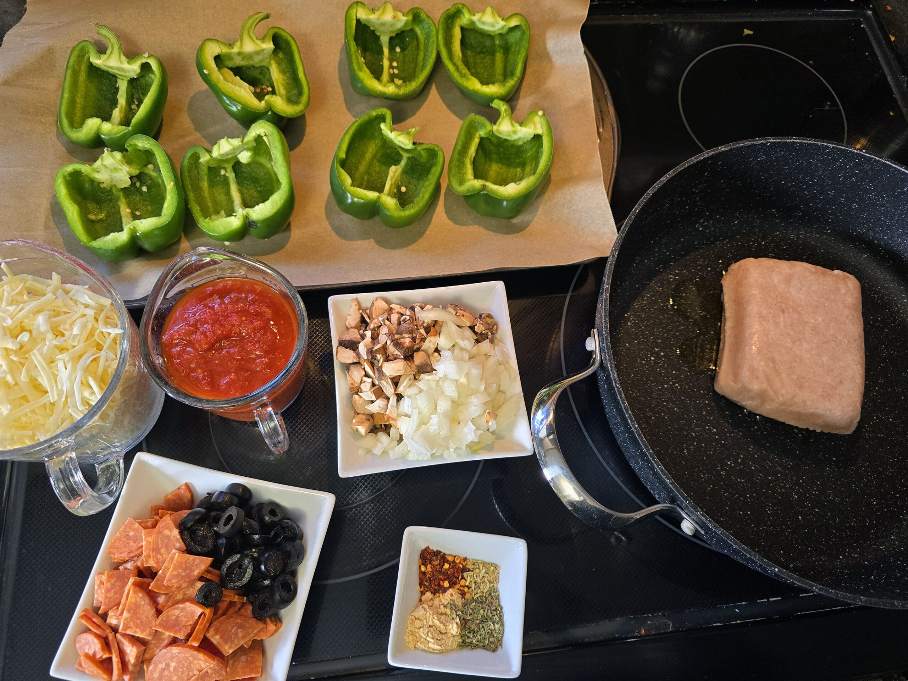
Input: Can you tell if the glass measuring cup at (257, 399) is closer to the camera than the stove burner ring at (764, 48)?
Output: yep
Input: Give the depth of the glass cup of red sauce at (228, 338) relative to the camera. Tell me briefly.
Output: Roughly 49 centimeters.
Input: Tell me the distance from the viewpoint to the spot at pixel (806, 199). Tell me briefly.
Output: Roughly 59 centimeters.
